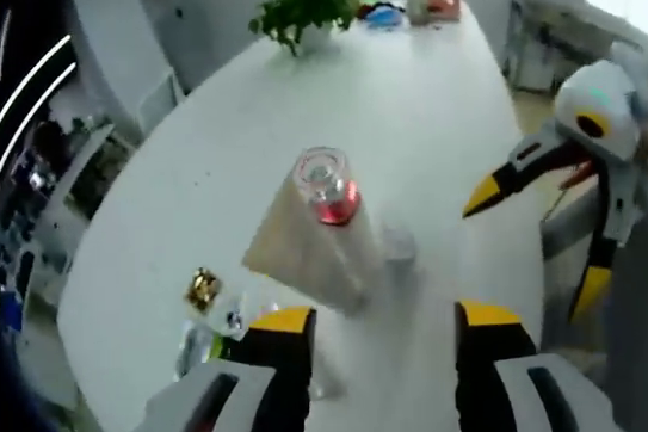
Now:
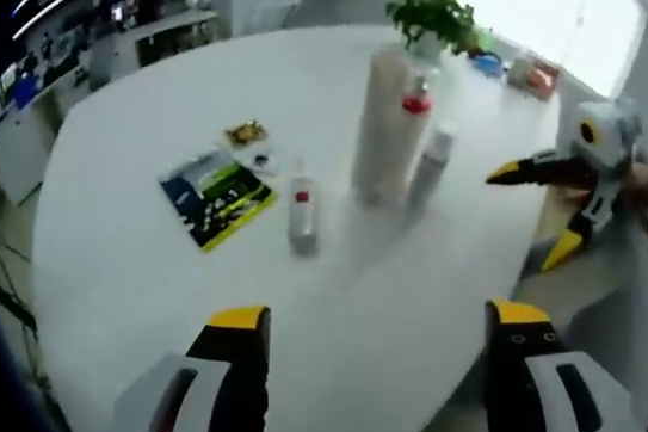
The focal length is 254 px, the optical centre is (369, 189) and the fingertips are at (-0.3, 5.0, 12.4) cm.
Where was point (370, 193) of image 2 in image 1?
[353, 300]
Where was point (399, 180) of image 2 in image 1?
[372, 269]
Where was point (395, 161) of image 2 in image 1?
[358, 261]
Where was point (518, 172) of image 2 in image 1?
[500, 192]
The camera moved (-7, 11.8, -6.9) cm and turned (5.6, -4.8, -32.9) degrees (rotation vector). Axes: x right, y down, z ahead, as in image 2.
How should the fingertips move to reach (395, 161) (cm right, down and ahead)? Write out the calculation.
Match in image 1: (358, 261)
Lens distortion: small
With the camera's turn undone = (358, 261) rotated by (-5.6, 4.8, 32.9) degrees = (333, 275)
Parallax in y = 275 - 161 = 114 px
Pixels from centre = 275 - 189 = 86 px
Depth = (focal length * move down - pixels from centre * move ahead) / parallax = (254 * 11.8 - 86 * (-6.9)) / 114 = (2997.2 - (-593.4)) / 114 = 3590.6 / 114 = 31.5 cm
Right of the camera = (x - centre x) * depth / focal length = (395 - 369) * 31.5 / 254 = 3.2 cm
Down from the camera = (y - centre y) * depth / focal length = (161 - 189) * 31.5 / 254 = -3.5 cm
Offset = (right, down, depth) - fingertips = (3.2, -3.5, 31.5) - (-0.3, 5.0, 12.4) = (3.5, -8.5, 19.1) cm
If I closed now, would that point be between the fingertips? no
